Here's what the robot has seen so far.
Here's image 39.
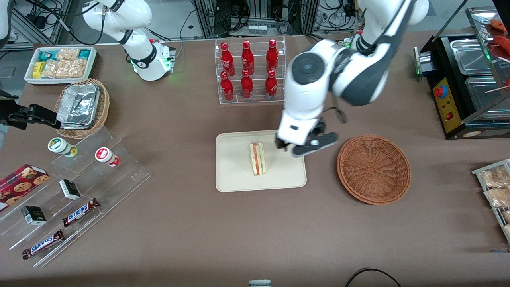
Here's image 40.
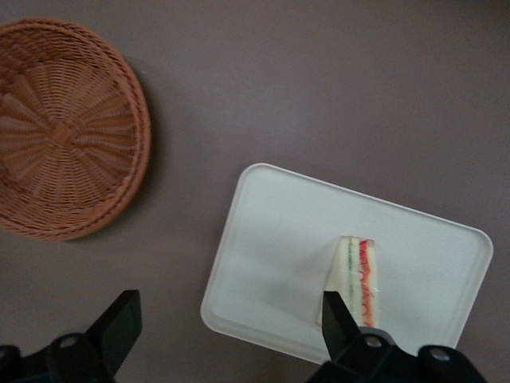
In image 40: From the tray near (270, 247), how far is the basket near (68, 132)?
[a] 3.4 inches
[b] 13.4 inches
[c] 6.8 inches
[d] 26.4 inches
b

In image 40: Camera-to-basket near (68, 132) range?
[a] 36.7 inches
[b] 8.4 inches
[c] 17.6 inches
c

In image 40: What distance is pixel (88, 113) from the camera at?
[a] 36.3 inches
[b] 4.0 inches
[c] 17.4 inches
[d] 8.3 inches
c

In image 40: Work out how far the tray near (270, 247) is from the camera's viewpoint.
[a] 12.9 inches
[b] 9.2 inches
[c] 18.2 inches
c

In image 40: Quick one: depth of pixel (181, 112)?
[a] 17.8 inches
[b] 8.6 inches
a

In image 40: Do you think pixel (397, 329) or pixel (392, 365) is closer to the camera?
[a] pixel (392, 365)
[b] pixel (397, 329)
a

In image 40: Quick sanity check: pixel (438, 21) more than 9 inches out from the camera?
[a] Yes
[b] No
a

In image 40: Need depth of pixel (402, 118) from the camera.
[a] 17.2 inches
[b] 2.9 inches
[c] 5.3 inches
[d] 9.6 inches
a

